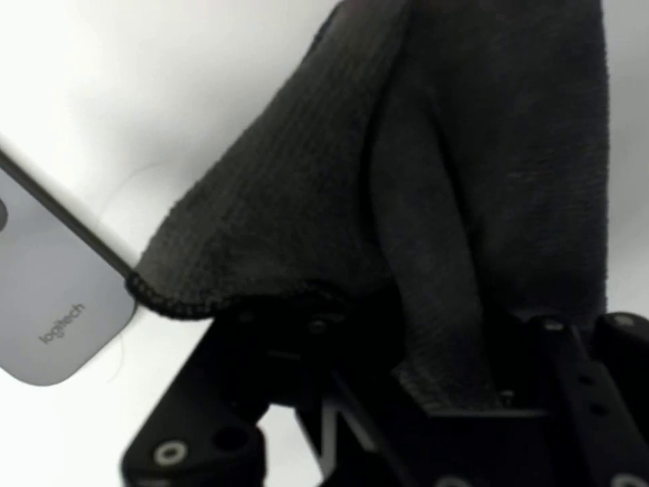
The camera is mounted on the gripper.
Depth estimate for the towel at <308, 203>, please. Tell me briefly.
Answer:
Roughly 0.115 m.
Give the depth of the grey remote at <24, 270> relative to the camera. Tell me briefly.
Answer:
Somewhere near 0.143 m.
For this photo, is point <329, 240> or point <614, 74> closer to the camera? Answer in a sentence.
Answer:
The closer one is point <329, 240>.
